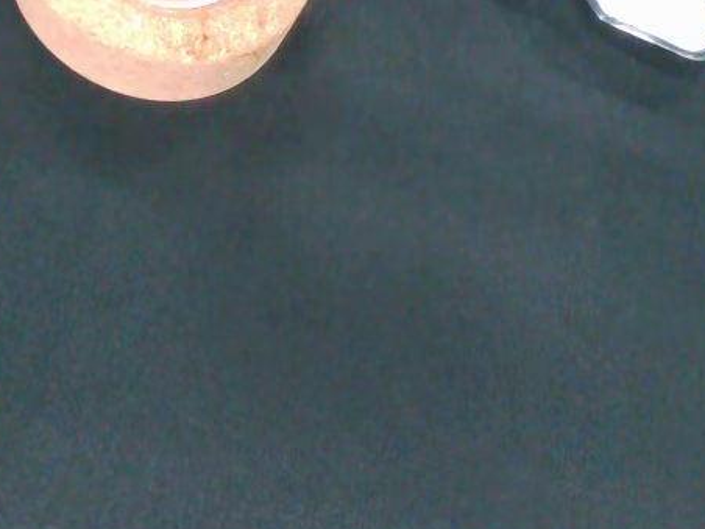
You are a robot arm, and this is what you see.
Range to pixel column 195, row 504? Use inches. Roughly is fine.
10 in

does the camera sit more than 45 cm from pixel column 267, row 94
no

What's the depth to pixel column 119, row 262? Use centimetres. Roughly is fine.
25 cm

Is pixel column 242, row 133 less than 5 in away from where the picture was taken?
no

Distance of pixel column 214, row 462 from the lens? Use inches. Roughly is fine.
10 in

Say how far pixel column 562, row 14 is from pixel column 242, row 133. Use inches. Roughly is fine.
5 in

